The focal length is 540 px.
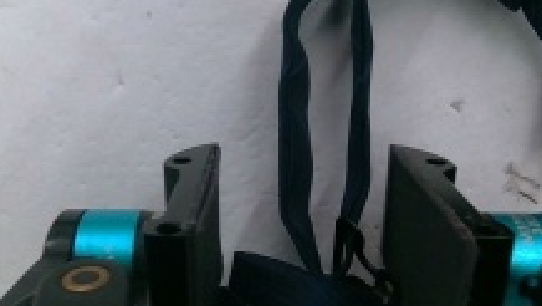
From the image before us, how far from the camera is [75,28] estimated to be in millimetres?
123

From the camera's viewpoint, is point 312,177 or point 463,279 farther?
point 312,177

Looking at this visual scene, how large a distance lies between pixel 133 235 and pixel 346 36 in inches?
2.66

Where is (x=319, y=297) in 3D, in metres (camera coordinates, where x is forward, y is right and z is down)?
(0.087, 0.008, 0.023)

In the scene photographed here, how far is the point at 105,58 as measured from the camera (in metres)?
0.121

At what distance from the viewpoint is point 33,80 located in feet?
0.397

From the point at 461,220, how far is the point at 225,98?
6.3 centimetres

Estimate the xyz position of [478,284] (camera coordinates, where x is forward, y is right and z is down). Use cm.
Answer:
(6.8, 2.6, 1.7)

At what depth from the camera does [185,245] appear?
68 millimetres

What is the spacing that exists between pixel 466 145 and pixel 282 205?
0.134 feet

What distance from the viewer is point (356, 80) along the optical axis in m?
0.116

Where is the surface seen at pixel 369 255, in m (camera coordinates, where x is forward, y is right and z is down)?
(0.113, 0.020, 0.021)

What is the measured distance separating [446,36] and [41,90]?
0.091 metres

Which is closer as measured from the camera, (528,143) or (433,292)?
(433,292)

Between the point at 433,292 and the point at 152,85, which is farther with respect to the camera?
the point at 152,85

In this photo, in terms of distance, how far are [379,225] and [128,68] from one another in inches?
2.56

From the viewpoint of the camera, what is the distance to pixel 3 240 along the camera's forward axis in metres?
0.115

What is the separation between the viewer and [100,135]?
11.8cm

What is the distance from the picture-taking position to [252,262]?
8.9 cm

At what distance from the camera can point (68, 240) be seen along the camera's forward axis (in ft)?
0.254

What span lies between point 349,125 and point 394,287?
0.038 metres
